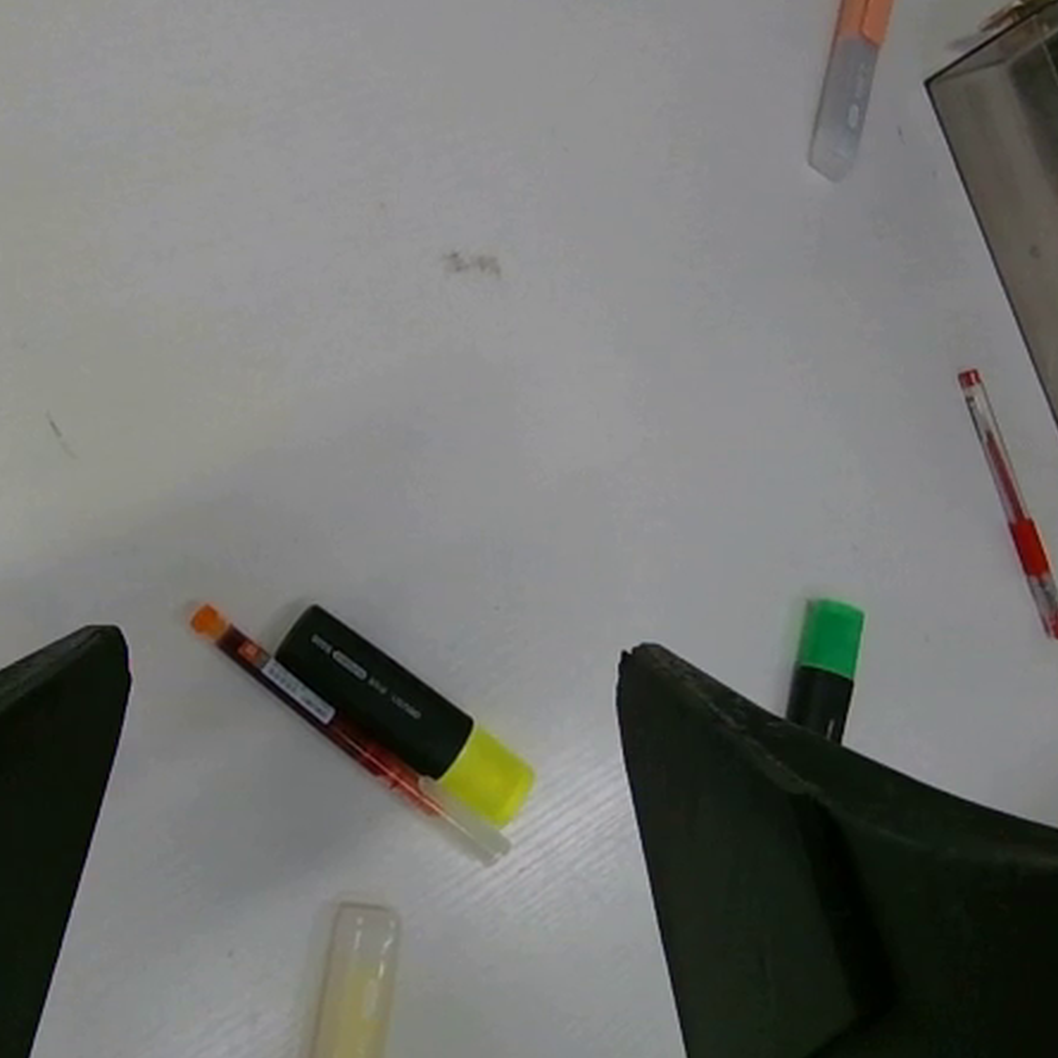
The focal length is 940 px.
Is the breadth of the green cap located at (835, 626) smaller than 1 centimetre? Reply YES or NO.
Answer:
NO
